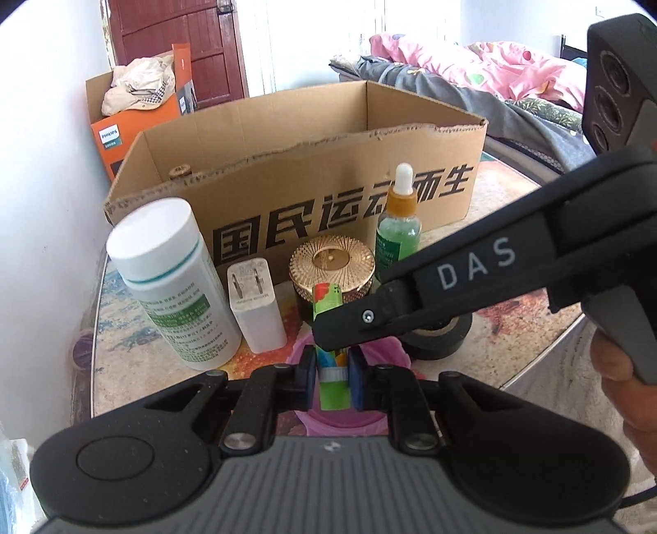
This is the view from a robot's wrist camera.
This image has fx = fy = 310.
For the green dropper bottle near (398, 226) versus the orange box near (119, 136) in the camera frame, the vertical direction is down.
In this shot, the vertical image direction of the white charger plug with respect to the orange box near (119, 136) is down.
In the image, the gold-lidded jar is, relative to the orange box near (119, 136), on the right.
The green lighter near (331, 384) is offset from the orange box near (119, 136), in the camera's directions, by 0.91 m right, 0.67 m down and 0.85 m back.
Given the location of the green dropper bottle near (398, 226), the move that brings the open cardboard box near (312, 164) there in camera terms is 0.06 m right, 0.04 m down and 0.01 m forward.
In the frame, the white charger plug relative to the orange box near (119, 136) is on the right.
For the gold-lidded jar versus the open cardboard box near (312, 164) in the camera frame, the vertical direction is down.
